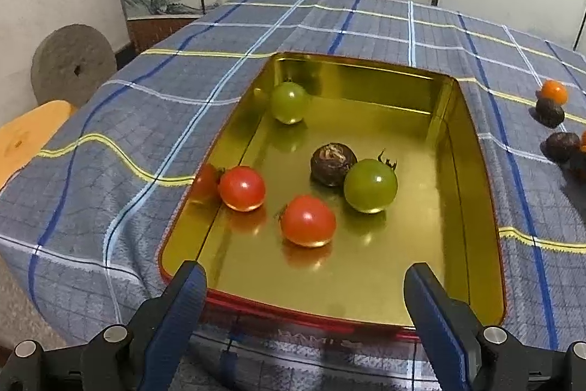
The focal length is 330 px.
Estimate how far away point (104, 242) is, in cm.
17.7
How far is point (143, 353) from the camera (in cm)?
6.4
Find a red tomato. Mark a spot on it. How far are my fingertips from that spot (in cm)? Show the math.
Where the fingertips would meet: at (302, 263), depth: about 13.1 cm
Red tomato: at (243, 188), depth: about 21.7 cm
Forward = object depth - fingertip depth = 21.7 - 13.1 = 8.6 cm
Right of the fingertips: about -3.9 cm
Down from the fingertips: about -2.7 cm
Straight-line distance = sqrt(forward^2 + right^2 + down^2) = sqrt(8.6^2 + (-3.9)^2 + (-2.7)^2) = 9.8 cm
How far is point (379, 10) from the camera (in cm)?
53.9
